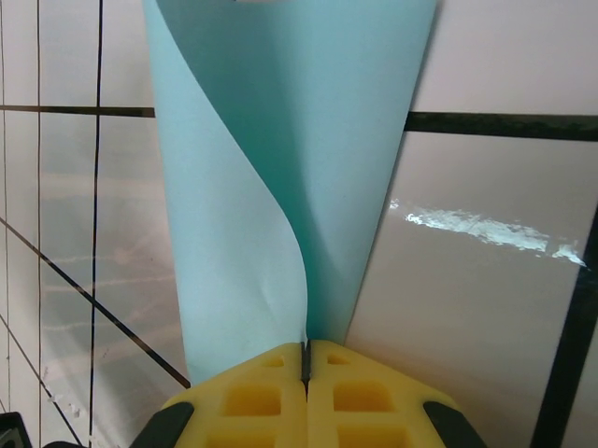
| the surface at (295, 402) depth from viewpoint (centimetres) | 6.4 |
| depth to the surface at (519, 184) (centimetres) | 6.4 |
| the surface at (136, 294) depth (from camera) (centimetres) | 16.3 |
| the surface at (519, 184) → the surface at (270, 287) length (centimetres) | 6.2 |
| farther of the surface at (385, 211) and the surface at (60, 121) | surface at (60, 121) |
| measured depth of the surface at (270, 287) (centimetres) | 9.8 |
